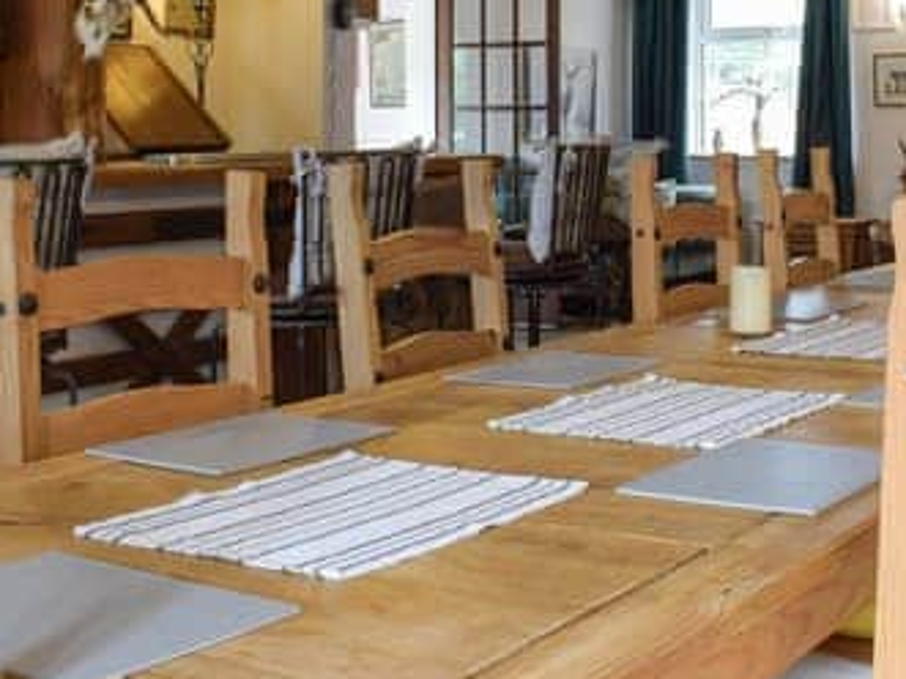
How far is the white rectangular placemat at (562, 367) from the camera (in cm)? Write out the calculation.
Edges: (450, 380), (650, 360)
Real span ≈ 32.1 cm
Apparent span = √((650 − 450)² + (380 − 360)²) = 201 px
Focal length ≈ 1510 px
Distance from the camera = focal length × real span / apparent span = 1510 × 32.1 / 201 = 241.1 cm
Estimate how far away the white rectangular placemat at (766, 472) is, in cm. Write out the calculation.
Edges: (624, 490), (879, 456)
Real span ≈ 28.5 cm
Apparent span = √((879 − 624)² + (490 − 456)²) = 257 px
Distance from the camera = focal length × real span / apparent span = 1510 × 28.5 / 257 = 167.5 cm
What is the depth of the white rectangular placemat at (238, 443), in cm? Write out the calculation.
Edges: (88, 455), (390, 430)
Real span ≈ 36.6 cm
Apparent span = √((390 − 88)² + (455 − 430)²) = 303 px
Distance from the camera = focal length × real span / apparent span = 1510 × 36.6 / 303 = 182.4 cm
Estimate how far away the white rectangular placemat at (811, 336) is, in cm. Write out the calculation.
Edges: (737, 344), (885, 344)
Real span ≈ 26.8 cm
Apparent span = 885 − 737 = 148 px
Distance from the camera = focal length × real span / apparent span = 1510 × 26.8 / 148 = 273.4 cm
